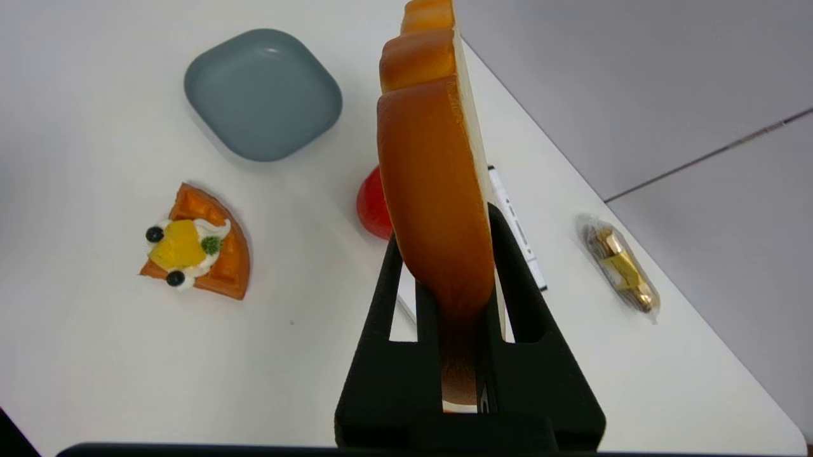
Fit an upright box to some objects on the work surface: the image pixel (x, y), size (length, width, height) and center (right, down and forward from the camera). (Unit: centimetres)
1. gray square plate: [262, 92]; [13.2, 12.8, 2.0]; [-14.4, -13.9, 42.6] cm
2. wrapped snack packet: [607, 246]; [12.8, 3.2, 4.0]; [24.9, 5.0, 48.0] cm

